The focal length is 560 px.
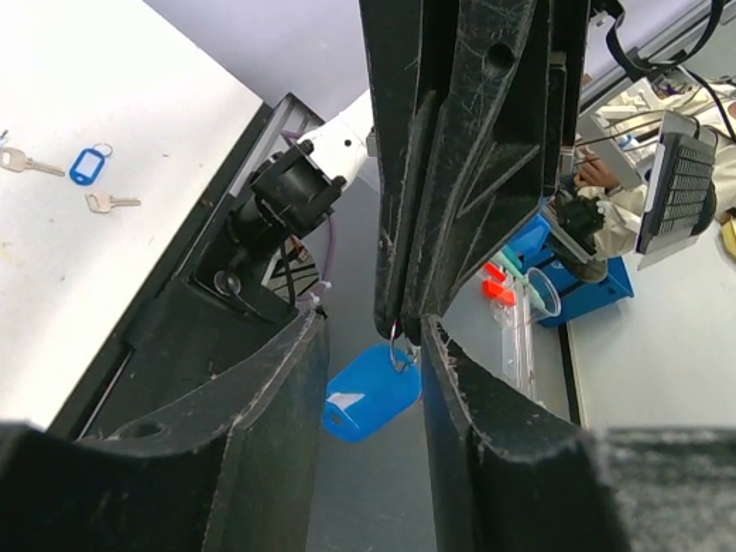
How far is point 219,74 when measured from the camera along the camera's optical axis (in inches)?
29.88

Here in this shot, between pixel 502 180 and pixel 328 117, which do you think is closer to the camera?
pixel 502 180

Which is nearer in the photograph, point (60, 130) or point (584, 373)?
point (60, 130)

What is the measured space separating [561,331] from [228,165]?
2.598m

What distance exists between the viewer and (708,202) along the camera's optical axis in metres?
0.883

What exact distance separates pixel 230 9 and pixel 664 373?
2306 mm

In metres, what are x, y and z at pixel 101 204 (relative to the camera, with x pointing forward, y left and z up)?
(0.540, 0.257, 0.070)

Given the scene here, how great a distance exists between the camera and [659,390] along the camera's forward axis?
7.642 feet

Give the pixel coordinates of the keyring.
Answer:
(401,333)

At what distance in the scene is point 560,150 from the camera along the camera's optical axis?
18.7 centimetres

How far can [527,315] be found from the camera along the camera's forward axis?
101.3cm

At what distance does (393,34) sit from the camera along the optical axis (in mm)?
156

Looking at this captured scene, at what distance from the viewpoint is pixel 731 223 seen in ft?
8.005

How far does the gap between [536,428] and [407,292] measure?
82mm

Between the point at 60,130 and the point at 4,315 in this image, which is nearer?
the point at 4,315

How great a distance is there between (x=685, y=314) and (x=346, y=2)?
90.26 inches

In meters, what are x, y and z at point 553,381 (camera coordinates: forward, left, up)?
(2.674, -0.899, -0.513)

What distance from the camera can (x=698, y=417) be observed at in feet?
7.042
